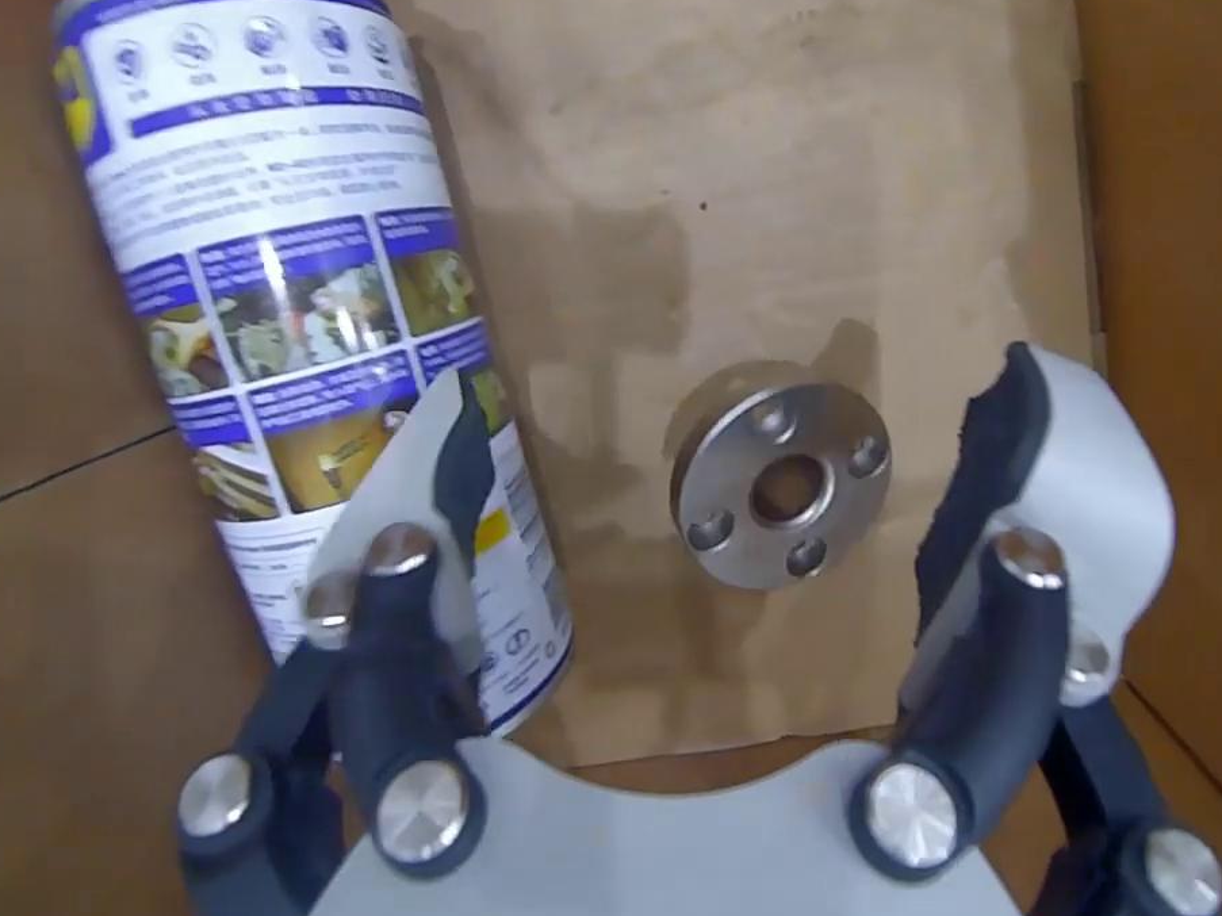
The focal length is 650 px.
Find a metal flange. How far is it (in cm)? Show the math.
Pixel: (780, 491)
Endpoints: (699, 562), (862, 398)
Size in the image = sqrt((862 - 699)^2 + (562 - 398)^2) = 231 px
Physical size: about 5.6 cm
Distance from the camera = focal length * physical size / size in the image = 650 * 5.6 / 231 = 15.8 cm
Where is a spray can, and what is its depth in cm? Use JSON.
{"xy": [299, 313], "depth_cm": 11.2}
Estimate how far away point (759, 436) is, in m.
0.150
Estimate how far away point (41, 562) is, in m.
0.103
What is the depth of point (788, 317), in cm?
17.1
